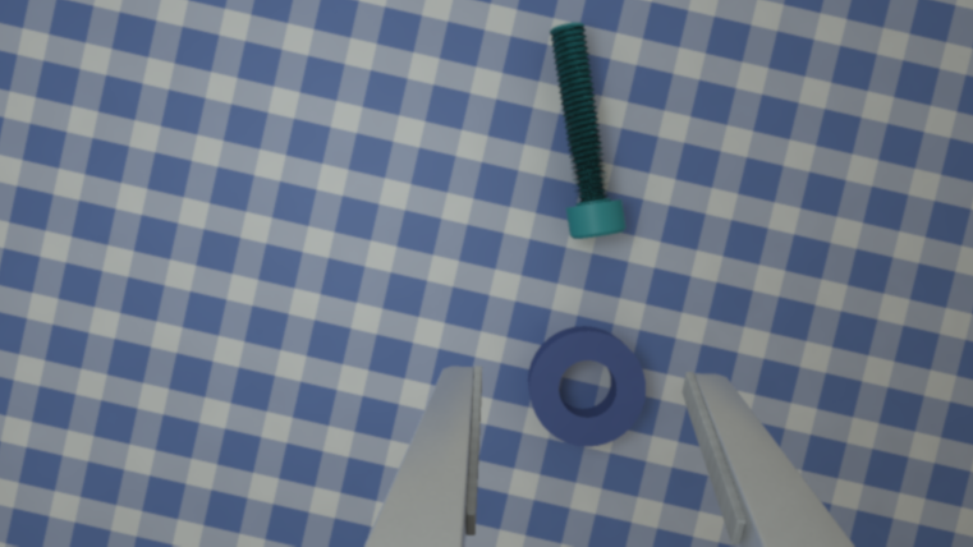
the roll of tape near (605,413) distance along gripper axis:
20.1 cm.
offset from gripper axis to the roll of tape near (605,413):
4.4 cm to the right; 18.9 cm down.
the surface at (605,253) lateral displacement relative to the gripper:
4.5 cm to the right.
